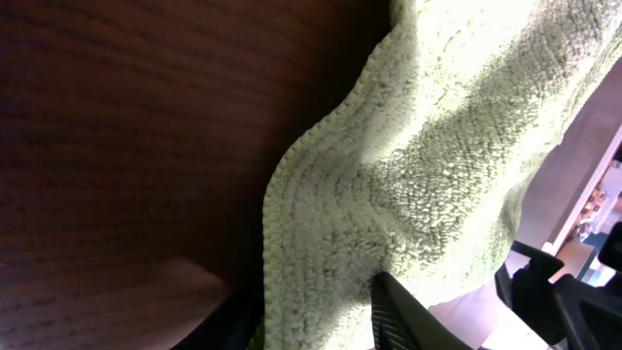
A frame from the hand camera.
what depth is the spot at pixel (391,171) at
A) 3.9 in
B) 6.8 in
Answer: A
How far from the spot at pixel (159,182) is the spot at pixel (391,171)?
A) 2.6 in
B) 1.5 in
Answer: A
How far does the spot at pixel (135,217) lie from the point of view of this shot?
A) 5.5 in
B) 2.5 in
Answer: B
